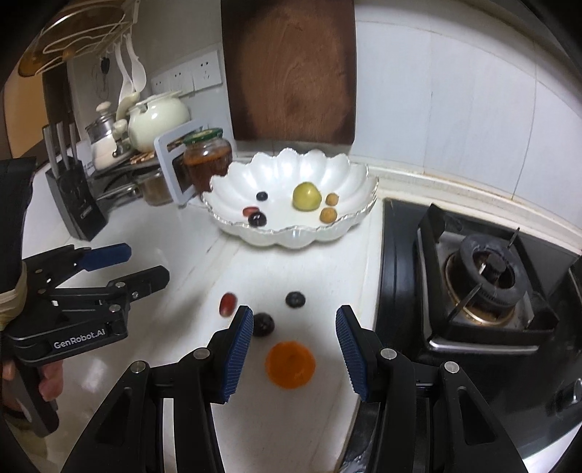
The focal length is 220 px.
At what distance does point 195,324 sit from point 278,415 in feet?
0.469

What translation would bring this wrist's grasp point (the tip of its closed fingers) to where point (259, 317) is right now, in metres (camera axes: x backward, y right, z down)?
(-0.093, -0.036, 0.032)

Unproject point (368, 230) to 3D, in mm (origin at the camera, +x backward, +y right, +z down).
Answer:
(-343, 119, -31)

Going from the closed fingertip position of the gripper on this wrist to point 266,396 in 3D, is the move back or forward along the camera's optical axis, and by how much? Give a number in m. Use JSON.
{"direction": "forward", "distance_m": 0.049}

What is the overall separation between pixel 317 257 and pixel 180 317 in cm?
19.9

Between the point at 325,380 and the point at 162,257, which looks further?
the point at 162,257

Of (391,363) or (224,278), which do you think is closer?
(391,363)

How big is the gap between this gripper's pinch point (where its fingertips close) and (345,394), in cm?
11.7

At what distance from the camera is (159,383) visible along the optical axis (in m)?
0.061

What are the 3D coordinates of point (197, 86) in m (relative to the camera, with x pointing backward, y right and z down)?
(-0.402, -0.236, -0.400)

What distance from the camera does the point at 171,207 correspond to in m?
0.458

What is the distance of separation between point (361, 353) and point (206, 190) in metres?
0.427

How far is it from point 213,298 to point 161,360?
0.106 metres

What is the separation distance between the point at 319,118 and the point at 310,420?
0.455m

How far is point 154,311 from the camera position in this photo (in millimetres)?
254

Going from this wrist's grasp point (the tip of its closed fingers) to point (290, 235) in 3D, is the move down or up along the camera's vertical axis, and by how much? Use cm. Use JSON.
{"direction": "up", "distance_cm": 5.3}

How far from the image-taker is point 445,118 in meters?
0.302

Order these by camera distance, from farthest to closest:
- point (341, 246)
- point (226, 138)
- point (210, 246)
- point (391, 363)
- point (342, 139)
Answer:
1. point (226, 138)
2. point (342, 139)
3. point (210, 246)
4. point (341, 246)
5. point (391, 363)

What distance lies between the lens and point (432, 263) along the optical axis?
8.91 inches

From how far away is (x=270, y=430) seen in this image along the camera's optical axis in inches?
6.01

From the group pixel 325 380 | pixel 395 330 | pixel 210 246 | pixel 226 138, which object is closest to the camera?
pixel 325 380

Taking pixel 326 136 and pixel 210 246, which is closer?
pixel 210 246

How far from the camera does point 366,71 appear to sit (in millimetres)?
300

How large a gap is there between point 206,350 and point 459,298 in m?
0.275

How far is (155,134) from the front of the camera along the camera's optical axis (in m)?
0.372

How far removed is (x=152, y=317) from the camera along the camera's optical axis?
248 mm

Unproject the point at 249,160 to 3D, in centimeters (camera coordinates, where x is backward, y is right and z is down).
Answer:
(-50.8, -10.9, -21.8)
